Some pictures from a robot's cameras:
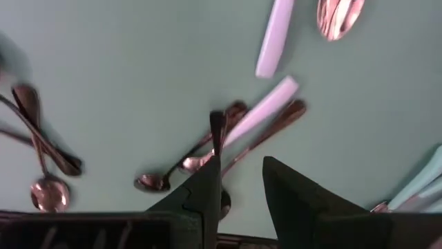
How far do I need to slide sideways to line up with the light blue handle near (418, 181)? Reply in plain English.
For the light blue handle near (418, 181): 23.1 centimeters right.

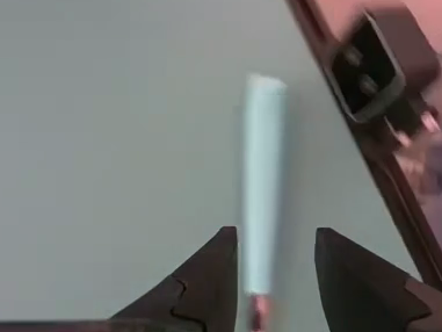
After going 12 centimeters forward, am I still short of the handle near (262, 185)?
No

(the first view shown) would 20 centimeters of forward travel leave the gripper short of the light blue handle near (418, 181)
No

